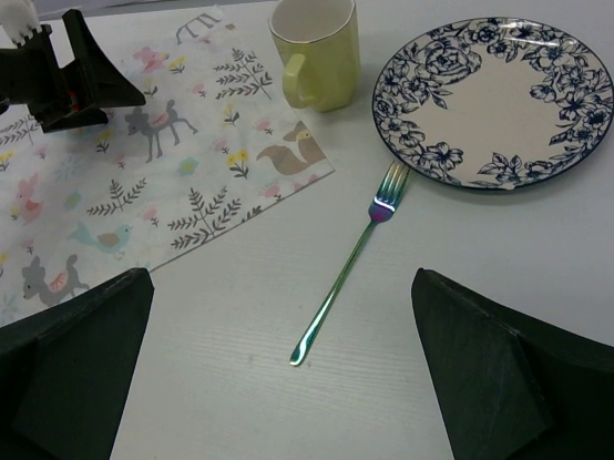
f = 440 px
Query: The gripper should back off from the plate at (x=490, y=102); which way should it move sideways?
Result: left
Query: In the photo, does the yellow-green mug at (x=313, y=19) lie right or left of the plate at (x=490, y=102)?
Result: left
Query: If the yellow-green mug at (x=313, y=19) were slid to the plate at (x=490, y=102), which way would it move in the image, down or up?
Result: down
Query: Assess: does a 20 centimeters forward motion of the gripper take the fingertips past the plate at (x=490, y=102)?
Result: no
